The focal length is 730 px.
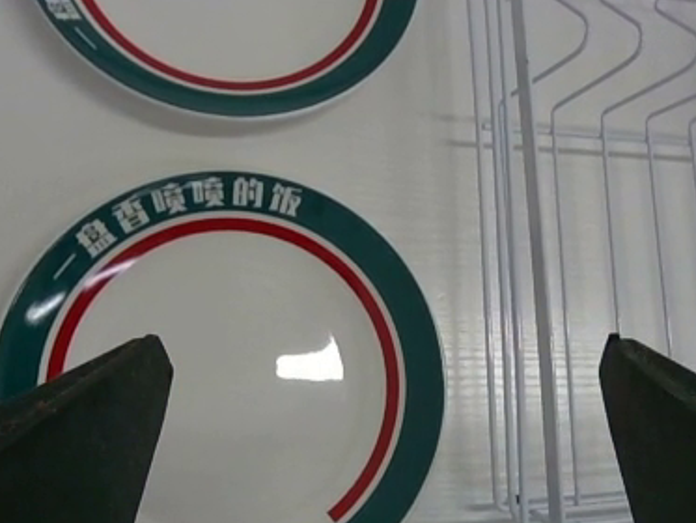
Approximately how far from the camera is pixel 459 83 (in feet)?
1.335

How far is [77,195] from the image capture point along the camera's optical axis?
0.351m

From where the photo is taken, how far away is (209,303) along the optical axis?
1.155ft

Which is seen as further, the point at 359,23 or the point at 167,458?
the point at 359,23

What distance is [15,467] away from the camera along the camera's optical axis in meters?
0.098

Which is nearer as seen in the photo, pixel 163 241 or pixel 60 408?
pixel 60 408

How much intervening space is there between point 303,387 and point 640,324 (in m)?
0.194

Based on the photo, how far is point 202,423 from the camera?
0.341m

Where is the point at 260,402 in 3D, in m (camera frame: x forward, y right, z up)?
(0.348, -0.041, -0.066)

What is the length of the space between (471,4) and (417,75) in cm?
5.9

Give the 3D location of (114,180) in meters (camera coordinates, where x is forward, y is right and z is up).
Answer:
(0.356, -0.109, 0.038)

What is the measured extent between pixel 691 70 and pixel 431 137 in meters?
0.186

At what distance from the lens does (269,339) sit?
0.354 metres

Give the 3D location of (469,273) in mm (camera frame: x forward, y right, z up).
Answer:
(385, 65, -6)

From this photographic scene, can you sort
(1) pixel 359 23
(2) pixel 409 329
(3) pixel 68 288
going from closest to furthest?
(3) pixel 68 288, (2) pixel 409 329, (1) pixel 359 23

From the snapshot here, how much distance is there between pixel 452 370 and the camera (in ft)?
1.221

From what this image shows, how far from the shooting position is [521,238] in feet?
1.298

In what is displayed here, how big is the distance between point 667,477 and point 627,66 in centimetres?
37.7

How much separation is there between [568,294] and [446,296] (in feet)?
0.234

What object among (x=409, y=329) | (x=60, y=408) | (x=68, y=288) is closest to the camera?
(x=60, y=408)

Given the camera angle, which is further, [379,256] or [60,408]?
[379,256]

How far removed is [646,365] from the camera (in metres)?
0.121

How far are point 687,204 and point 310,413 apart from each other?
10.10 inches
